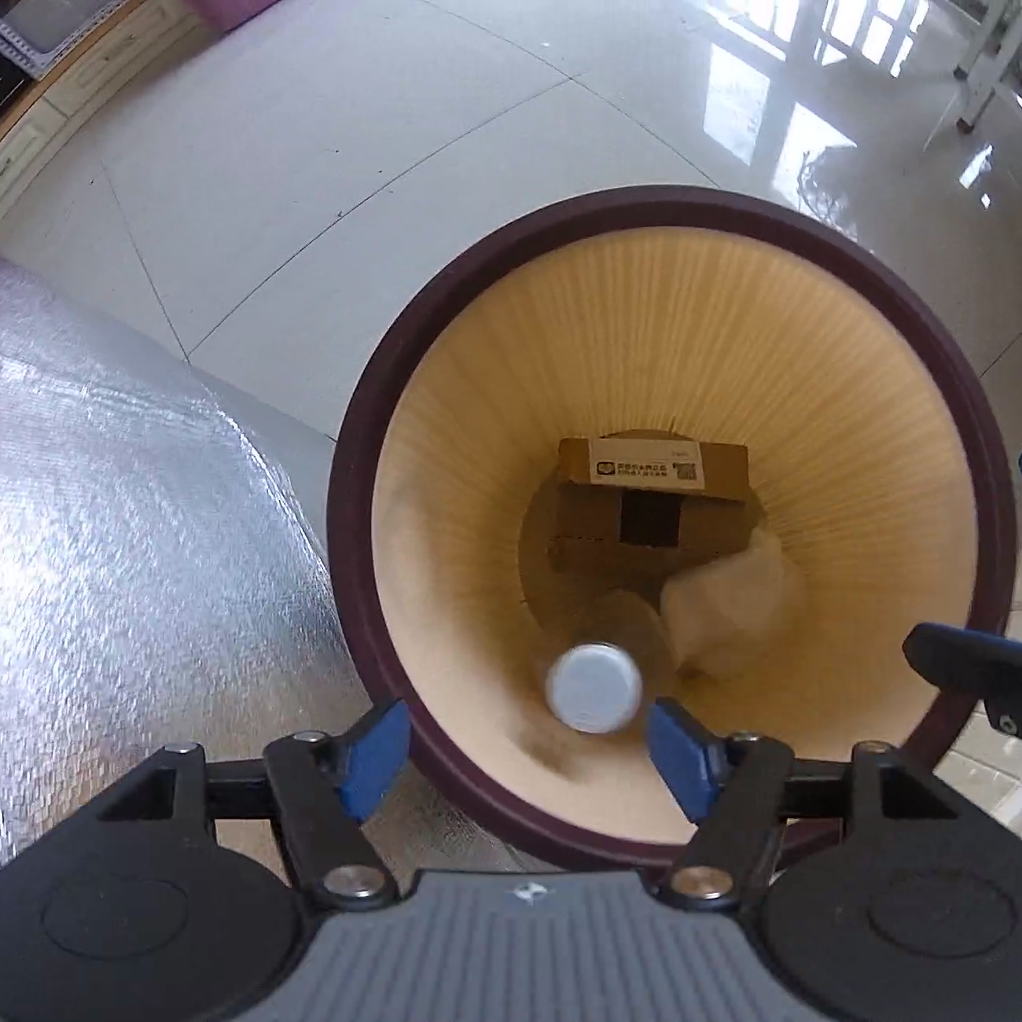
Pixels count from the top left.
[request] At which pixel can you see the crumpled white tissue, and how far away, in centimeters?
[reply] (733, 601), 35.5 centimeters
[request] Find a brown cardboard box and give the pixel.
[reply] (651, 499)
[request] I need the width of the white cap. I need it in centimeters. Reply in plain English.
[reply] Side to side, the width of the white cap is about 4.0 centimeters.
